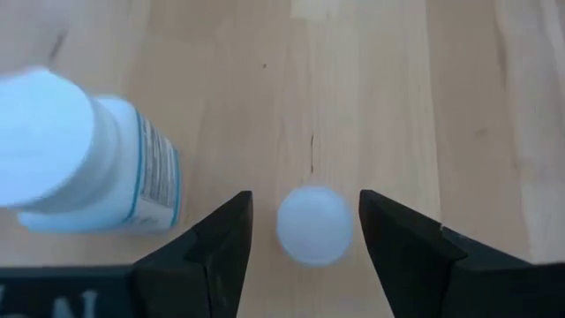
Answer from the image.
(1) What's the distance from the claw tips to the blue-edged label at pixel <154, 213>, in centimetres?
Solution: 6.7
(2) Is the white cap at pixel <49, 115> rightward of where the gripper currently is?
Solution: No.
